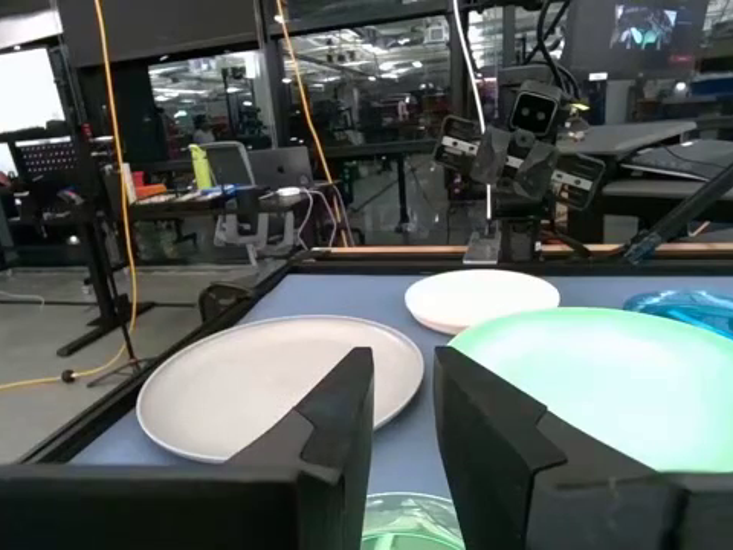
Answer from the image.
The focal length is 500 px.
How far does the surface at (350, 116) lie from the point of view of this shot?
Answer: 11.6 feet
distance from camera to the surface at (672, 242)?
Answer: 2.7 feet
Roughly how much farther back than the surface at (211, 378) is the surface at (248, 48)?
Answer: 8.8 feet
Work out which of the surface at (116, 54) and the surface at (60, 246) is closer to the camera.
Answer: the surface at (116, 54)
Tell me how far it is between the surface at (116, 54) and the surface at (248, 48).
Answer: 2.9 feet
what is distance of the surface at (138, 138) to the camera
Answer: 11.3 feet
